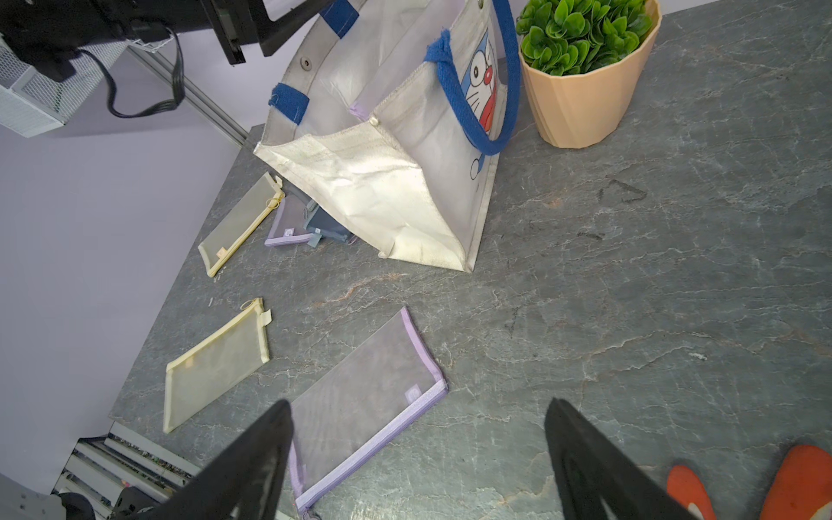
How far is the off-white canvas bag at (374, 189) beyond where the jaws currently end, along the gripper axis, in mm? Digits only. 248
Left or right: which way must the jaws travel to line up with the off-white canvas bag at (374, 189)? left
